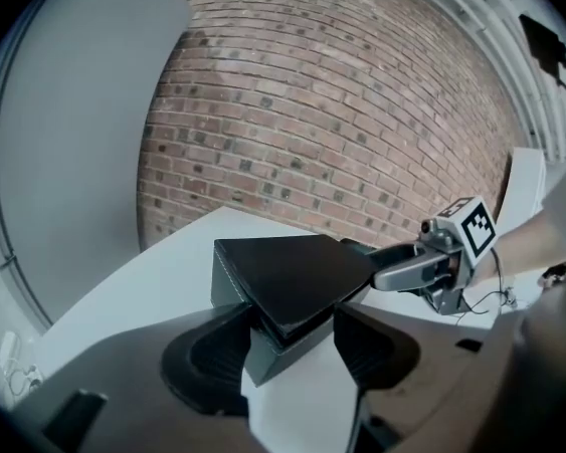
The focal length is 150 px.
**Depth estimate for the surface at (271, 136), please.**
approximately 0.486 m

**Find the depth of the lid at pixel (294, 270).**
approximately 0.142 m

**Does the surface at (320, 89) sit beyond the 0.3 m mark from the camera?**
yes

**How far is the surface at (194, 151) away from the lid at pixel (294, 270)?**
approximately 0.598 m

